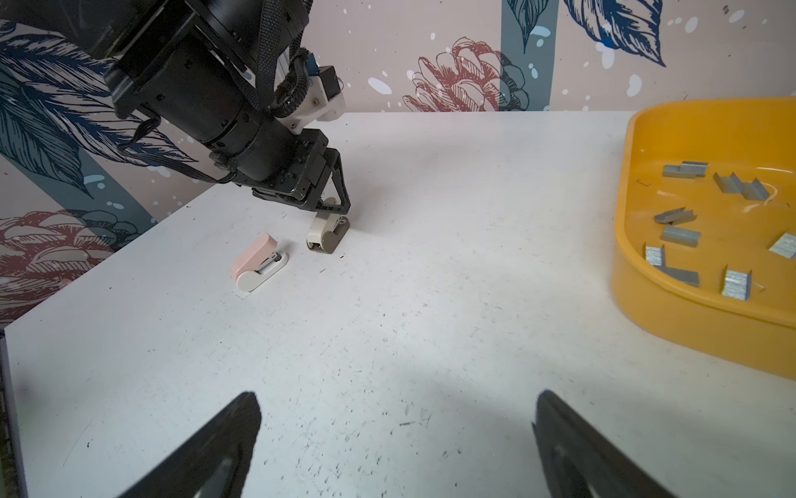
If this image were displayed normally, would the yellow tray located at column 673, row 140 show up on the right or left half?
right

Which image direction, left or right, takes a centred tool toward the pink mini stapler?
left

With x increasing rightward, is the step dx from the image centre to the pink mini stapler positive?
no

